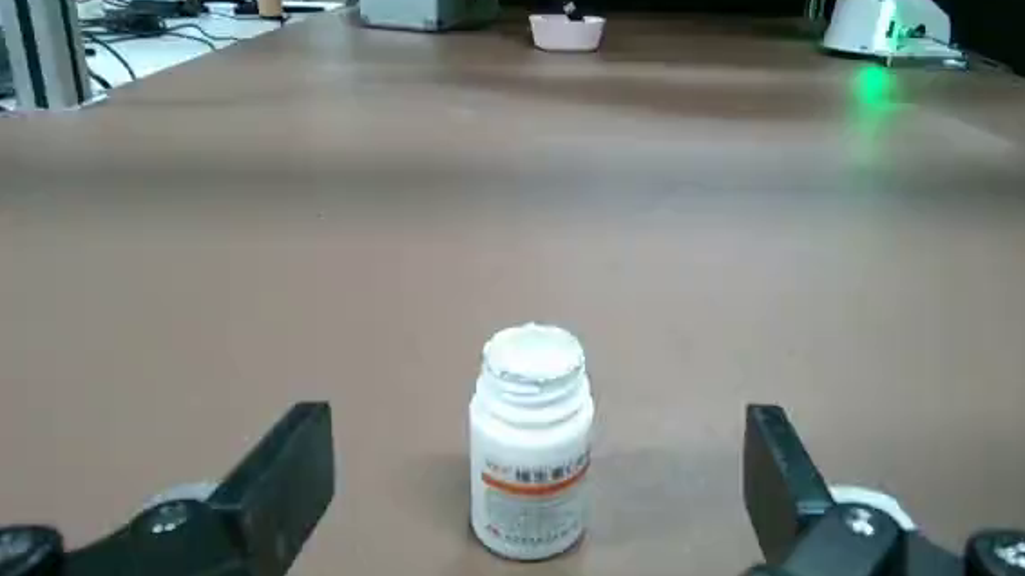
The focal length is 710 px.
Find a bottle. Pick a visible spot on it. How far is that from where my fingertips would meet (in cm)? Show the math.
Where the fingertips would meet: pixel (543, 413), depth ≈ 15.6 cm
Bottle: pixel (531, 410), depth ≈ 17.7 cm
Forward = object depth - fingertip depth = 17.7 - 15.6 = 2.1 cm
Right of the fingertips ≈ -0.4 cm
Down from the fingertips ≈ 0.6 cm
Straight-line distance = √(forward² + right² + down²) = √(2.1² + (-0.4)² + 0.6²) = 2.2 cm
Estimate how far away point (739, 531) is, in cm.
20.2
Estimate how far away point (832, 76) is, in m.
0.96
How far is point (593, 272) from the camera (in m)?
0.36
